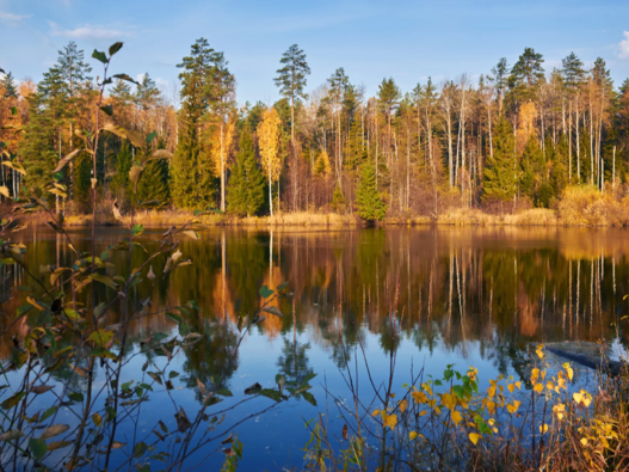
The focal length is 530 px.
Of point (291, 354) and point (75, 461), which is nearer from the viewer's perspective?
point (75, 461)

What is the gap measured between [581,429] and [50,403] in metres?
4.28

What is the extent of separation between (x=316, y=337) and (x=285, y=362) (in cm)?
117

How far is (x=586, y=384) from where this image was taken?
528 cm

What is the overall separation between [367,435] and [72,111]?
46.3 metres

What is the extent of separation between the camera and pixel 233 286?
1212cm

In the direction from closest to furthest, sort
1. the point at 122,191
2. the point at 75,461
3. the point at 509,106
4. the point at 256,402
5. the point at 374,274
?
the point at 75,461, the point at 256,402, the point at 374,274, the point at 122,191, the point at 509,106

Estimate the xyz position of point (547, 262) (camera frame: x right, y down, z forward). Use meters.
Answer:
(7.19, 0.81, 16.12)

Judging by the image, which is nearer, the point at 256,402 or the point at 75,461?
the point at 75,461

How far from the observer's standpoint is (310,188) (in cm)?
4569

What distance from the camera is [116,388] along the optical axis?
189 centimetres

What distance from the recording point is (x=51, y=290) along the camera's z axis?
1881 mm

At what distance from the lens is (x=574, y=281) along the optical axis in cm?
1260

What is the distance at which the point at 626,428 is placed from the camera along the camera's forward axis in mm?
3327

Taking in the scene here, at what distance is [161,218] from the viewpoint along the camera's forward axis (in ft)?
130

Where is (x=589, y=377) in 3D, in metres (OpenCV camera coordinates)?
(2.93, 1.50, 5.56)

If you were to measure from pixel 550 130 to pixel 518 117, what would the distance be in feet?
18.7

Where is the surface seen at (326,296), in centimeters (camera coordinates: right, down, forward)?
(24, 124, 1074)

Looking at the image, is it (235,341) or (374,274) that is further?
(374,274)

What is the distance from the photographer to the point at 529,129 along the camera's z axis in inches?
1975

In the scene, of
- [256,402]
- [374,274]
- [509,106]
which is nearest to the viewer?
[256,402]

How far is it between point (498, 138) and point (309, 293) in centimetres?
3597

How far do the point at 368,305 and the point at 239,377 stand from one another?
4338mm
